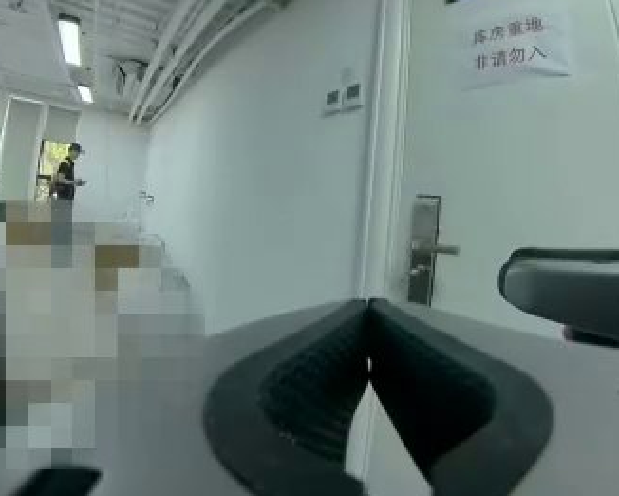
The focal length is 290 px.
What's the camera's distance to the spot at pixel x=116, y=0? Round it. Answer in a sentence.
The camera is 168 cm from the spot at pixel x=116, y=0.

Which is nearest the camera out of the spot at pixel x=278, y=128 and the spot at pixel x=388, y=135? Answer in a sentence.
The spot at pixel x=388, y=135 is closest.

Between the spot at pixel x=409, y=90 and the spot at pixel x=525, y=204, which is further from where the shot was taken? Answer in a sentence.
The spot at pixel x=409, y=90 sits farther back.

If I'm looking through this camera, how far away is the spot at pixel x=477, y=65? Round it. Tell me briefly.
Approximately 54 cm.

